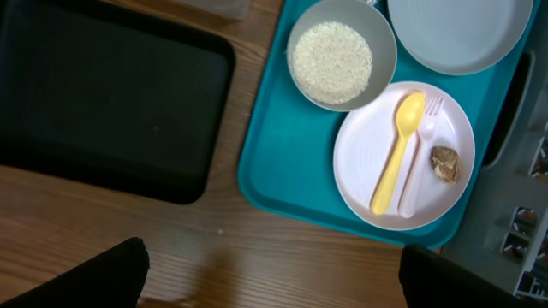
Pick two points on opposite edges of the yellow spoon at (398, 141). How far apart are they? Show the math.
Real span ≈ 15.8 cm
Endpoints: (373, 211), (417, 92)
Span in the image = √((417 − 373)² + (211 − 92)²) = 127 px
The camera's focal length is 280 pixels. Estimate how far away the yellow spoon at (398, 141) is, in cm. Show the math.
Depth = focal length × real span / span in the image = 280 × 15.8 / 127 = 34.8 cm
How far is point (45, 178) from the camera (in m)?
0.33
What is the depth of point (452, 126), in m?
0.35
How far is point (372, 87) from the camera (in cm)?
32.2
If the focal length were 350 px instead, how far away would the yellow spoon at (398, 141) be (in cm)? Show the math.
Depth = focal length × real span / span in the image = 350 × 15.8 / 127 = 43.5 cm
